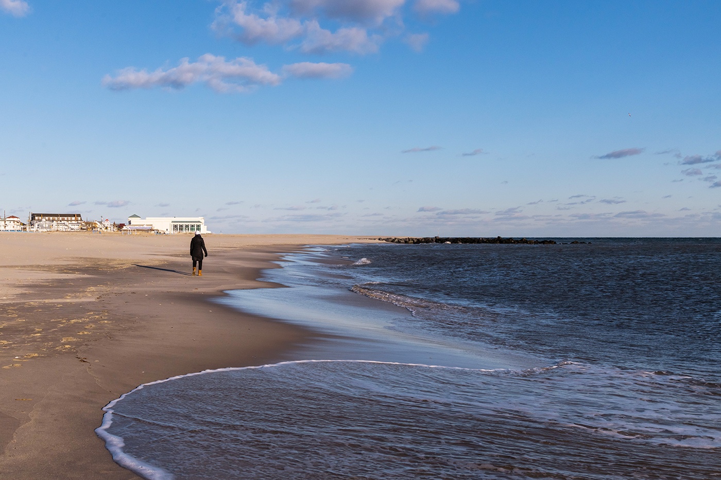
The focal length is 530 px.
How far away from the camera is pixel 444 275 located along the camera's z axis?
28.3 meters

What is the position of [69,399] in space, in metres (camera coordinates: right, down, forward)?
(-2.72, 1.49, 4.94)

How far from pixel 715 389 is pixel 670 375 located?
2.24 ft

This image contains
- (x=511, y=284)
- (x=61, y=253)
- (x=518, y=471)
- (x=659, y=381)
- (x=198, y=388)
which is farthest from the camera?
(x=61, y=253)

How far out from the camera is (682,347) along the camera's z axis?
984cm

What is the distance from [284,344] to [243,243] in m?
73.2

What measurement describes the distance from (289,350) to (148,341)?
81.5 inches

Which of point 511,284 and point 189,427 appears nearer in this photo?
point 189,427

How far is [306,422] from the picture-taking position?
466 centimetres

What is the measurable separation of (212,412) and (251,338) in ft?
12.7

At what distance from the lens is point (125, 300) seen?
1224cm

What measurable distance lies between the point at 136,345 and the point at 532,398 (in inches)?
210

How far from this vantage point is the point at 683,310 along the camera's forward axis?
15148 mm

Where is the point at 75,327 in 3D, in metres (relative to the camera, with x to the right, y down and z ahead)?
(-4.53, 1.40, 8.42)

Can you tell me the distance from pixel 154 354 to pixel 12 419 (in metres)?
2.78

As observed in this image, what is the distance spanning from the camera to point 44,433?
4.05m

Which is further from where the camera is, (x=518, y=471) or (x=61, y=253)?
(x=61, y=253)

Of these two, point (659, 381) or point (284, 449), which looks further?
point (659, 381)

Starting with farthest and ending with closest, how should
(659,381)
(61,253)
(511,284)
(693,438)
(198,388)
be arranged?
(61,253), (511,284), (659,381), (198,388), (693,438)

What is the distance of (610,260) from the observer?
4438cm

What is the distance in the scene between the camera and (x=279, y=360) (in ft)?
23.8

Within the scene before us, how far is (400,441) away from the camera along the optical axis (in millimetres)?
4266

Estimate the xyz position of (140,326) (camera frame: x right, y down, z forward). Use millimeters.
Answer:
(-3740, 1470, 8992)
